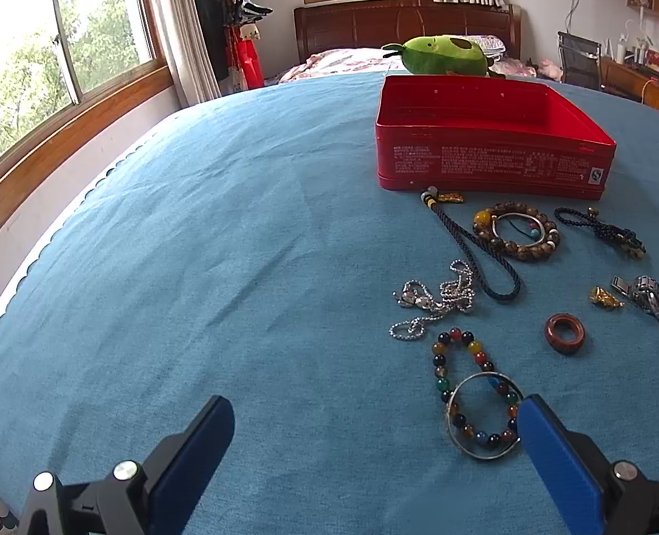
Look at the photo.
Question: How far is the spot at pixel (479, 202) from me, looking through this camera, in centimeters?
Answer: The spot at pixel (479, 202) sits 29.9 cm from the camera.

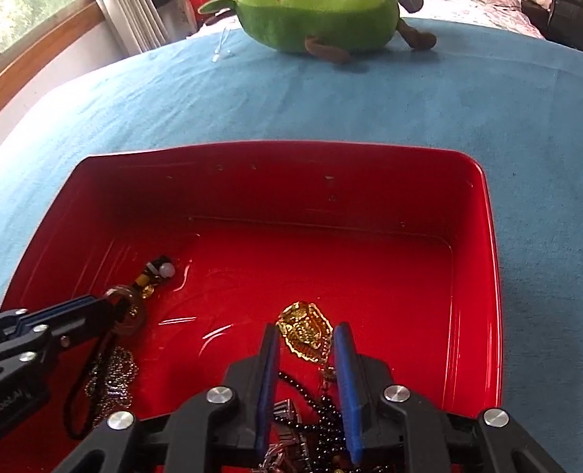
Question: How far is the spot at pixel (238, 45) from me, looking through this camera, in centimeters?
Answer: The spot at pixel (238, 45) sits 39.8 cm from the camera.

